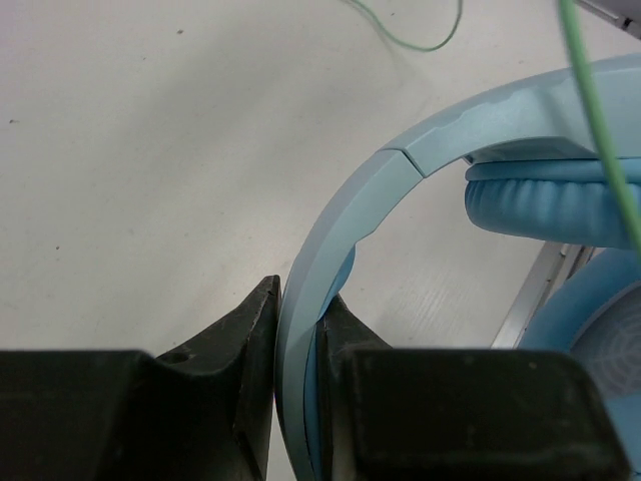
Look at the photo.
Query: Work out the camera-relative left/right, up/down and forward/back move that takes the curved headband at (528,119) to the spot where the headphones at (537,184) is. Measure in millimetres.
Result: Right 11 mm, down 14 mm, forward 15 mm
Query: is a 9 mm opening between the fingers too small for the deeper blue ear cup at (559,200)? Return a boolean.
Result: True
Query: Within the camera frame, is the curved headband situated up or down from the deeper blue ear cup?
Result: Up
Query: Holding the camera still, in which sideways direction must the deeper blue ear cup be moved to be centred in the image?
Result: Left
